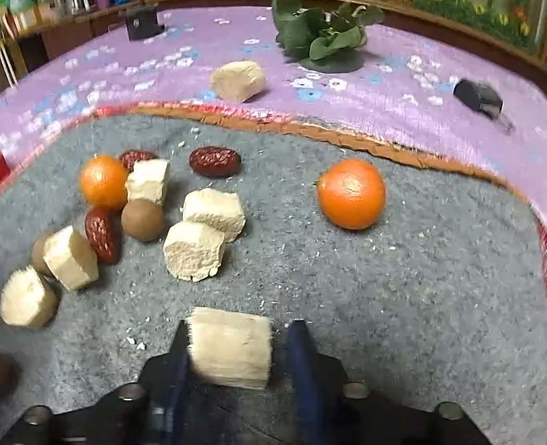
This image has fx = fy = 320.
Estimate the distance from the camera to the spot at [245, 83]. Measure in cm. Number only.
25.2
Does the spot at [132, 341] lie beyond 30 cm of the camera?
no
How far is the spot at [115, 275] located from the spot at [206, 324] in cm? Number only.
6.7
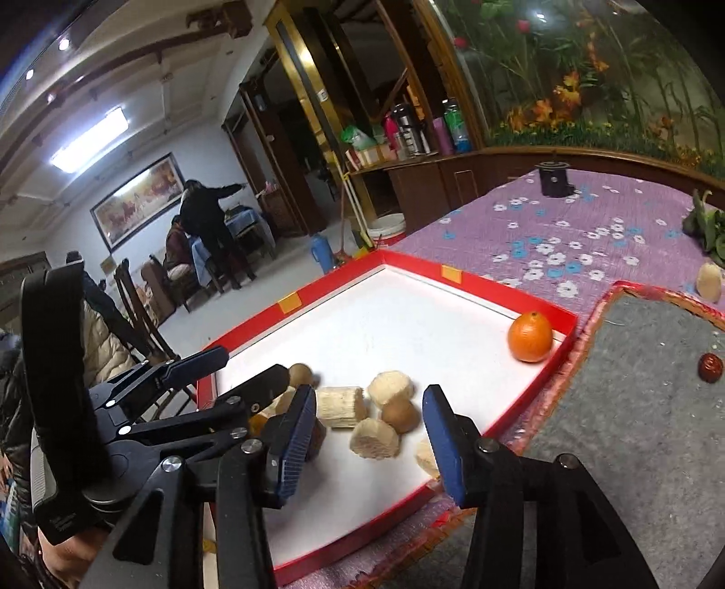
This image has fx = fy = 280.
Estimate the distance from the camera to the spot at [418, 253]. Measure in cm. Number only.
36.7
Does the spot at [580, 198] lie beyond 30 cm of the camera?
yes
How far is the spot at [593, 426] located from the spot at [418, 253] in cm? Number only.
30.3
